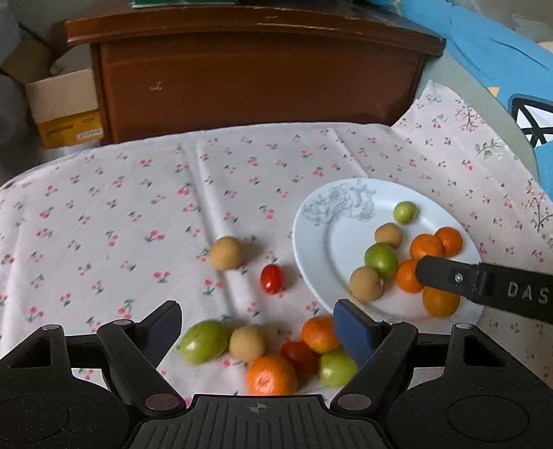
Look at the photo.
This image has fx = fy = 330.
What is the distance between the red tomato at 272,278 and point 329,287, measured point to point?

About 46 mm

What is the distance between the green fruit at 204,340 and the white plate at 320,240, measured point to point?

About 140 mm

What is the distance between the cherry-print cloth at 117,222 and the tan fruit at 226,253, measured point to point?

About 117 mm

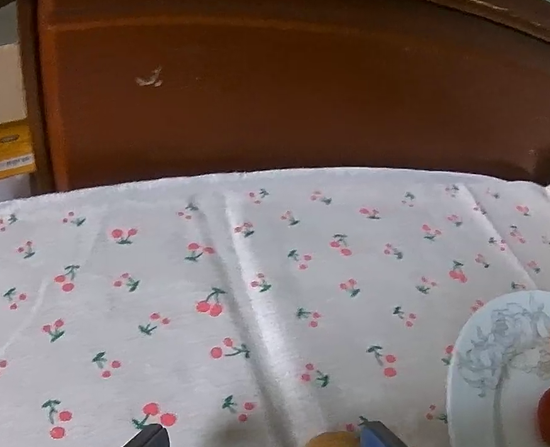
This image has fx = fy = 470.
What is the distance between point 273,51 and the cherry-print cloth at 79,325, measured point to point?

About 181 mm

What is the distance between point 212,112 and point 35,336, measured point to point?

About 162 mm

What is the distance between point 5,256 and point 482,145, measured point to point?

About 346 mm

